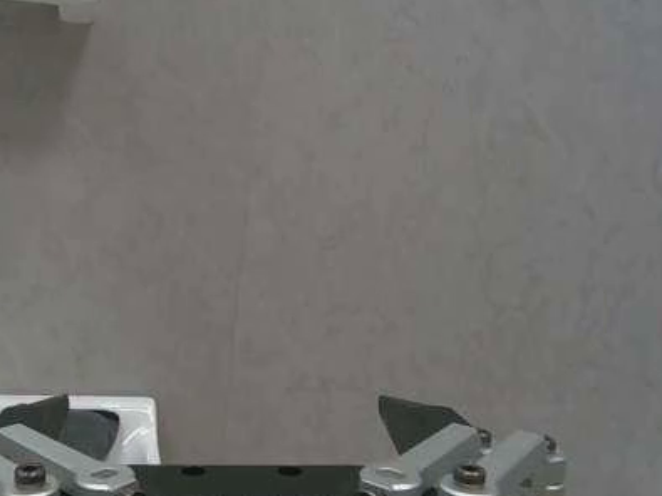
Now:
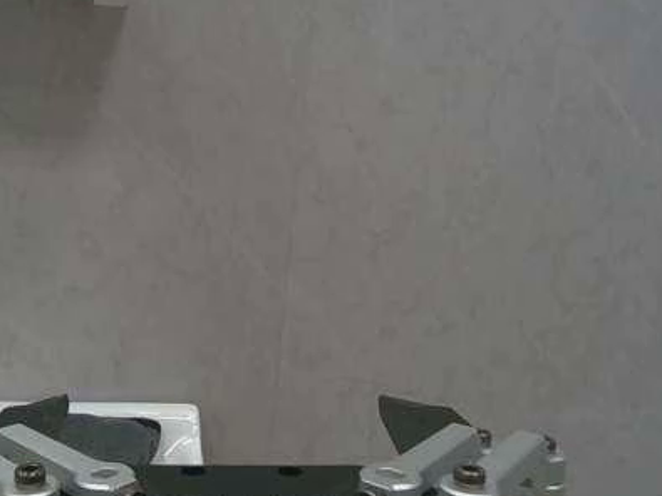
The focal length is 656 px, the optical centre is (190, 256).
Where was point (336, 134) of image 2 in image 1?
[285, 146]
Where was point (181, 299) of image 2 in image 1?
[140, 298]
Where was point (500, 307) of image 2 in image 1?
[438, 309]
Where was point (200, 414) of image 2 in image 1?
[156, 407]
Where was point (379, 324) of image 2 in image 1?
[326, 323]
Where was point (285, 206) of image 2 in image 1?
[238, 213]
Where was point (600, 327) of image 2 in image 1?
[530, 328]
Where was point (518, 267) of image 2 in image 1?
[454, 271]
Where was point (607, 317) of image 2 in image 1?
[536, 319]
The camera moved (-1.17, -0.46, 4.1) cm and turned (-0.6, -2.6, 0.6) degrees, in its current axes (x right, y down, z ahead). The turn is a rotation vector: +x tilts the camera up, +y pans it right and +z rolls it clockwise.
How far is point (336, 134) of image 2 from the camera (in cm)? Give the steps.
Match in image 1: (285, 146)
Lens distortion: small
With the camera's turn undone = (285, 146) rotated by (0.6, 2.6, -0.6) degrees = (315, 137)
Parallax in x = 315 - 336 = -21 px
Pixels from centre = 315 - 190 = 125 px
Depth = (focal length × move right - pixels from centre × move ahead) / parallax = (656 × (-1.17) - 125 × 4.1) / (-21) = (-767.52 - 512.5) / (-21) = -1280.02 / (-21) = 61.0 cm
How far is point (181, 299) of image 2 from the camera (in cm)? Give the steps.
Match in image 1: (140, 298)
Lens distortion: small
With the camera's turn undone = (140, 298) rotated by (0.6, 2.6, -0.6) degrees = (170, 291)
Parallax in x = 170 - 181 = -11 px
Pixels from centre = 170 - 190 = -20 px
Depth = (focal length × move right - pixels from centre × move ahead) / parallax = (656 × (-1.17) - (-20) × 4.1) / (-11) = (-767.52 - (-82)) / (-11) = -685.52 / (-11) = 62.3 cm
